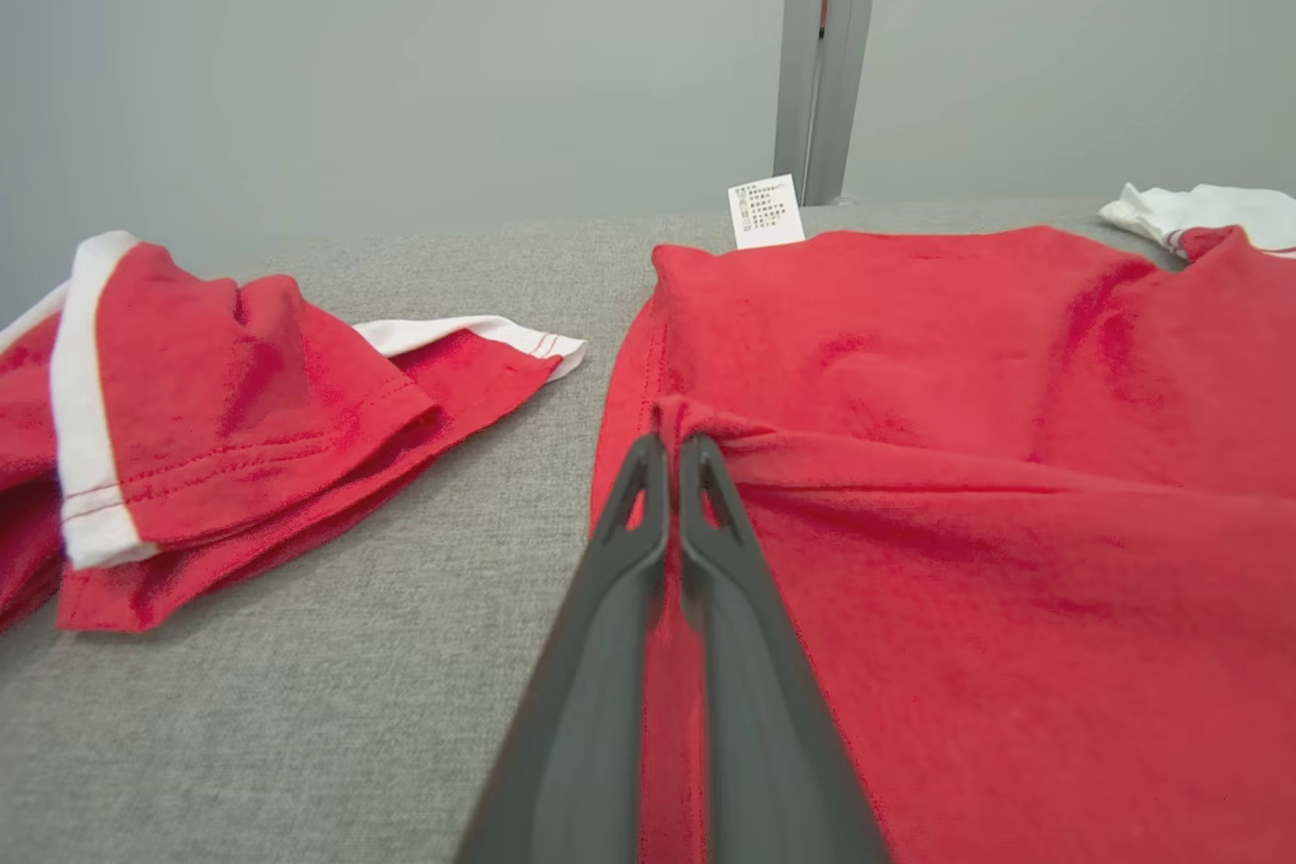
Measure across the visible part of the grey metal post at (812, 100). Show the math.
Actual size ≈ 7.3 cm
Endpoints: (777, 97), (856, 105)
Size in the image = √((856 − 777)² + (105 − 97)²) = 79 px
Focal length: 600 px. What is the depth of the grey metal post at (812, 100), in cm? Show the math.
Distance from the camera = focal length × actual size / size in the image = 600 × 7.3 / 79 = 55.4 cm
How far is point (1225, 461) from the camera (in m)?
0.153
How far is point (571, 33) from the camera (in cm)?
51.1
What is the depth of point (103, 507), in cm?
13.3
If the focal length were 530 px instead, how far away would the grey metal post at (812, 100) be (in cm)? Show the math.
Distance from the camera = focal length × actual size / size in the image = 530 × 7.3 / 79 = 49.0 cm
